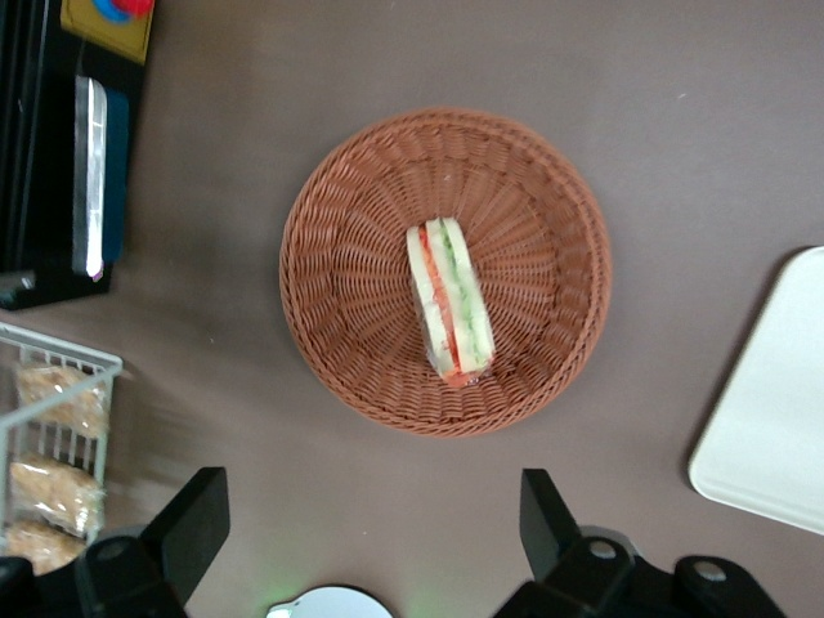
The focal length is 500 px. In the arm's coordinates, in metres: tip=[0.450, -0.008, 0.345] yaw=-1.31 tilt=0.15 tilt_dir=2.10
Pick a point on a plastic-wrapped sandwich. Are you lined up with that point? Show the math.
Plastic-wrapped sandwich: at (458, 340)
Going straight down, the gripper lands at: (441, 319)
Offset right in the image: about 0.014 m
Offset up in the image: about -0.015 m
Image right, in the arm's axes = (cos(yaw), sin(yaw)) = (cos(-1.31), sin(-1.31)) = (0.258, -0.966)
Image up, in the arm's axes = (-sin(yaw), cos(yaw)) = (0.966, 0.258)
Move = offset right * image right + offset up * image up = 0.014 * (0.258, -0.966) + (-0.015) * (0.966, 0.258) = (-0.011, -0.017) m
New position = tip + move = (0.450, -0.008) + (-0.011, -0.017) = (0.439, -0.025) m
Distance to move = sqrt((-0.011)^2 + (-0.017)^2) = 0.02025 m
Lined up (within 0.02 m)? 0.02025 >= 0.02, so no
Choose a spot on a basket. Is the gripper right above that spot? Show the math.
Basket: at (477, 168)
Going straight down, the gripper lands at: (441, 319)
Offset right in the image: about 0.024 m
Offset up in the image: about 0.123 m
Image right, in the arm's axes = (cos(yaw), sin(yaw)) = (cos(-1.31), sin(-1.31)) = (0.258, -0.966)
Image up, in the arm's axes = (-sin(yaw), cos(yaw)) = (0.966, 0.258)
Move = offset right * image right + offset up * image up = 0.024 * (0.258, -0.966) + 0.123 * (0.966, 0.258) = (0.125, 0.009) m
New position = tip + move = (0.450, -0.008) + (0.125, 0.009) = (0.575, 0.001) m
Distance to move = sqrt(0.125^2 + 0.009^2) = 0.125 m
Lined up (within 0.02 m)? 0.125 >= 0.02, so no
